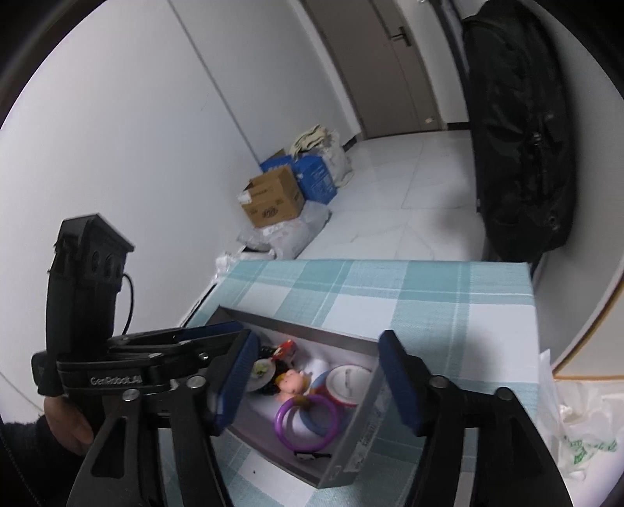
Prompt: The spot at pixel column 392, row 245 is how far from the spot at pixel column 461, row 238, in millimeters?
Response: 287 millimeters

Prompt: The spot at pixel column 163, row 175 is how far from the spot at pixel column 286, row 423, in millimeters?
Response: 1072 millimeters

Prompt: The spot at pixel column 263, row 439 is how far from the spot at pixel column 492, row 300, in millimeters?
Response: 239 millimeters

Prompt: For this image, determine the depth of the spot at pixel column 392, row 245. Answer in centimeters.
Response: 92.7 centimeters

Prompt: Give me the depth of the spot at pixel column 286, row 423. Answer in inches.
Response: 6.9 inches

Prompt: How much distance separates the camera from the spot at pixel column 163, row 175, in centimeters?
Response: 83.0 centimeters

